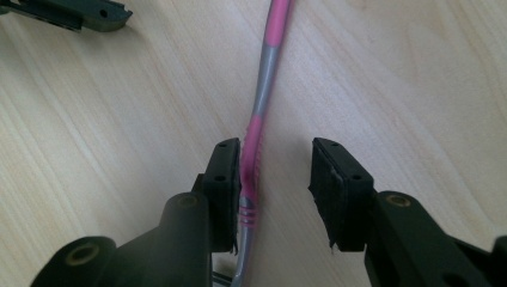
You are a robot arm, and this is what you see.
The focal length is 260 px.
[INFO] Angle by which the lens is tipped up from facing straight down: 6°
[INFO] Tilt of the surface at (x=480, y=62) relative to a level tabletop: 0°
